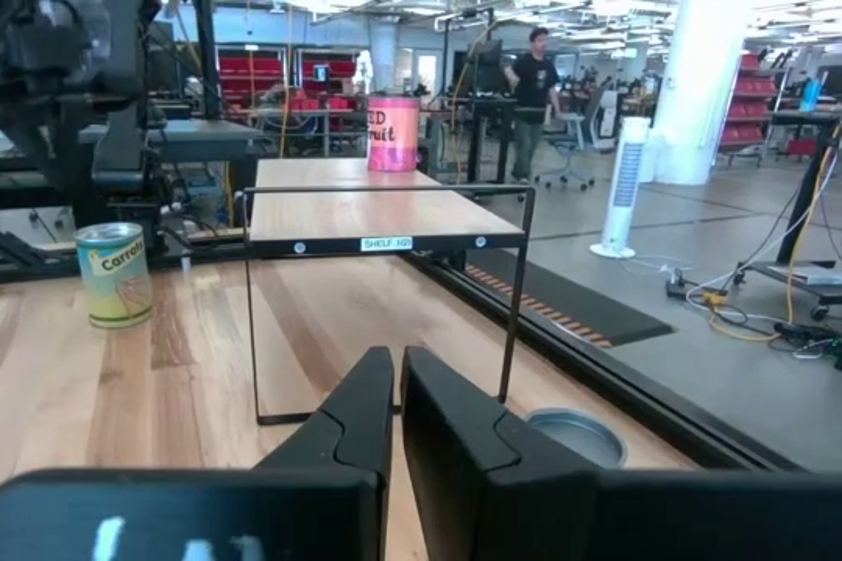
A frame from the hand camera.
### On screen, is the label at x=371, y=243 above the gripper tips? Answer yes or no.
yes

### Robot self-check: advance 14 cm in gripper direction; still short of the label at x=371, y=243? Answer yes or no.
yes

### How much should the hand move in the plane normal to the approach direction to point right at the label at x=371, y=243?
right 0.3 cm and down 4.1 cm

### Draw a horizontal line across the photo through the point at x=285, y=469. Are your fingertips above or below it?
above

